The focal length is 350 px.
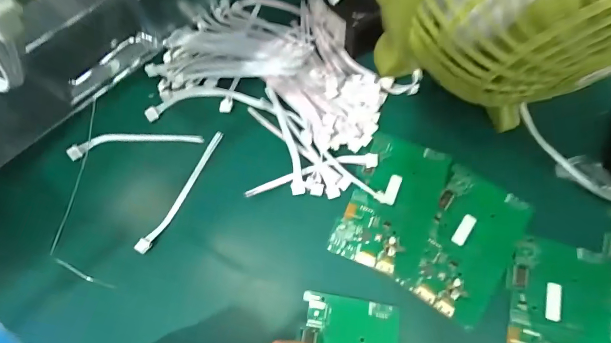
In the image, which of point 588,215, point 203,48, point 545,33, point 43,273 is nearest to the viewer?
point 545,33

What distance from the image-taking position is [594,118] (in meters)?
0.382

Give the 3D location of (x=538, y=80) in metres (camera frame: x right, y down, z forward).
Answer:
(0.162, -0.064, 0.247)

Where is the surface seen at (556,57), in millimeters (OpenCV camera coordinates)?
(157, -72, 222)

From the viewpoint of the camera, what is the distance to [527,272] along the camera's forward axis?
310 millimetres

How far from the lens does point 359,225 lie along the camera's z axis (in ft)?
1.079

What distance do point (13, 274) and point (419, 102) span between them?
0.408 m

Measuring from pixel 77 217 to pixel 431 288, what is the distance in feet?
1.045

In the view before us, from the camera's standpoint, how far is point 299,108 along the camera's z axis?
36.7 cm

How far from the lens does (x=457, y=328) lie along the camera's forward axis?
29.4 centimetres

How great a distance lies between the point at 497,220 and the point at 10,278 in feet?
1.411

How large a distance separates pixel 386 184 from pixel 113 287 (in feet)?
0.855

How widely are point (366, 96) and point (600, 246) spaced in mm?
252

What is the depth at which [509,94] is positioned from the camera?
0.873 feet

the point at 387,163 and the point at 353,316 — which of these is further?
the point at 387,163

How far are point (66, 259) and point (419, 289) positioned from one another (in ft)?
0.981

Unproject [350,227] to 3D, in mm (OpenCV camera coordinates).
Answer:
(41, 52, 328)

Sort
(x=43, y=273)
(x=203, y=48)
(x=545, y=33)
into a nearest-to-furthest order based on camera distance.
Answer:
(x=545, y=33)
(x=43, y=273)
(x=203, y=48)

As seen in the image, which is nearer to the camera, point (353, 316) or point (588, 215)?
point (353, 316)

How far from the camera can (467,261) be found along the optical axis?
12.34 inches

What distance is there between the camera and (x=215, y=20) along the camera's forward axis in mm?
427

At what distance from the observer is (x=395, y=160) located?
1.156 ft
